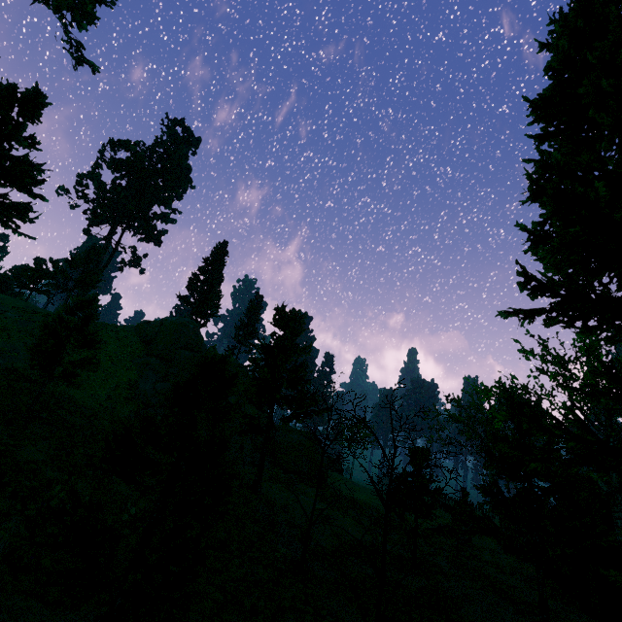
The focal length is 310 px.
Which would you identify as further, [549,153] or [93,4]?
[93,4]

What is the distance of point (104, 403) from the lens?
2367 cm

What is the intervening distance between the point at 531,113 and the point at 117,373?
31792 mm

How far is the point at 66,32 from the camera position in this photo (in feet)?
82.3

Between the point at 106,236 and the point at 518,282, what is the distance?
2074 inches

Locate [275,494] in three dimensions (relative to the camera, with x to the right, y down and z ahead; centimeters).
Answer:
(-237, 1221, 2073)

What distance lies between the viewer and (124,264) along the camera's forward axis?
4772 centimetres

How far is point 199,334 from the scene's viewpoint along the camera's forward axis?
104 ft

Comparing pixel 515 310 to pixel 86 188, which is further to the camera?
pixel 86 188

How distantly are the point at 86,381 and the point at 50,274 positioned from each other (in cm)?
2116

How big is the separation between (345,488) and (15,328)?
3941cm

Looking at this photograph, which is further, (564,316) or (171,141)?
(171,141)

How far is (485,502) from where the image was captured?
42.5 feet

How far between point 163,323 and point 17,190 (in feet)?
49.1

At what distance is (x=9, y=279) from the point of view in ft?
160

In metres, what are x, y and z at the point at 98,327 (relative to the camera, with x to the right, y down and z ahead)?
(-20.88, 1.58, 30.58)

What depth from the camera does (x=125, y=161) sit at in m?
46.7

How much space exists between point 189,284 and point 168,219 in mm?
17814

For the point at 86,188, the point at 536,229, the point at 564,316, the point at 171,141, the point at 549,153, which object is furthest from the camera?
the point at 171,141

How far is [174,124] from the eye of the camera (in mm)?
58281

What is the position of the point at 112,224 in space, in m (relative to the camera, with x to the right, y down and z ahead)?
(-29.78, -13.03, 46.59)

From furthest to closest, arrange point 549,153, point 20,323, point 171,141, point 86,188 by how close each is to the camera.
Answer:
point 171,141 → point 86,188 → point 20,323 → point 549,153

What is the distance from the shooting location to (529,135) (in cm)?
1289
